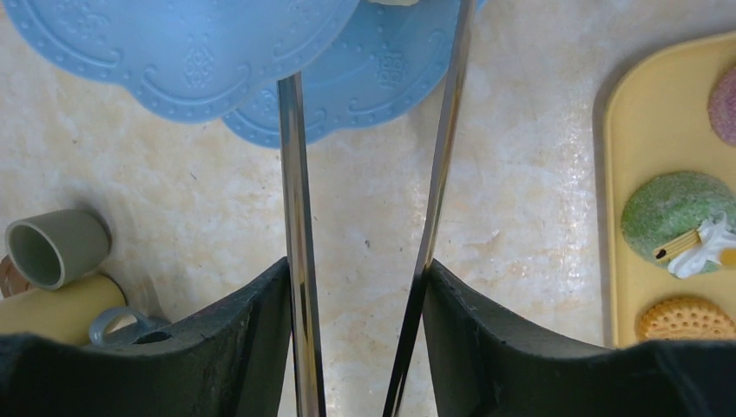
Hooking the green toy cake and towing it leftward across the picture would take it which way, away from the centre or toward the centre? toward the centre
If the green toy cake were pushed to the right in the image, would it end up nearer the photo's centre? no
